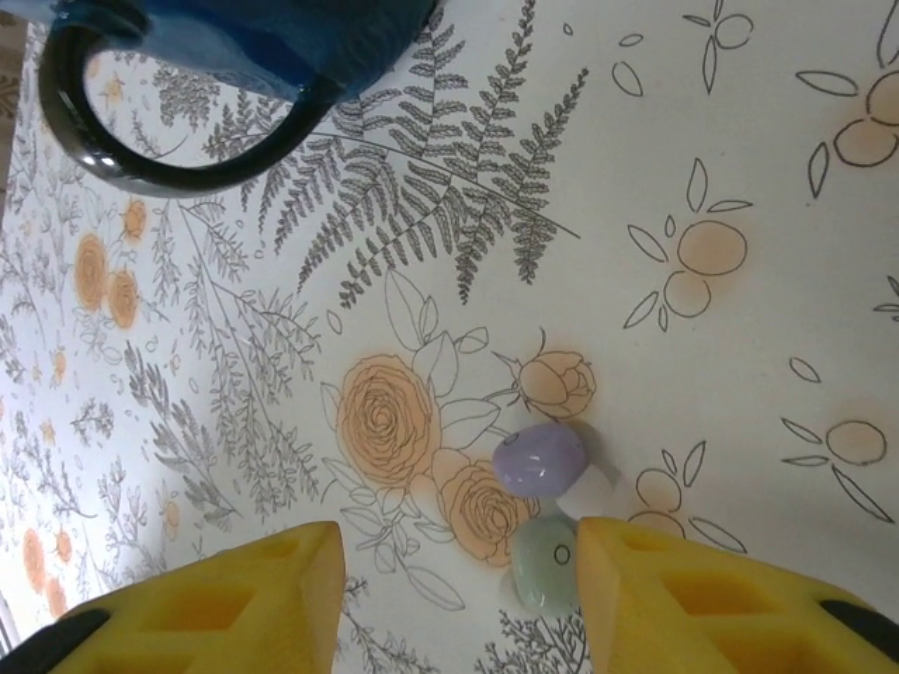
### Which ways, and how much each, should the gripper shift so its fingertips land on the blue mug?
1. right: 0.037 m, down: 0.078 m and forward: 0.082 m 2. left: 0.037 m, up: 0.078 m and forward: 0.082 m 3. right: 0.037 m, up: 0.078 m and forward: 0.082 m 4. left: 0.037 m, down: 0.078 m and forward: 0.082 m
2

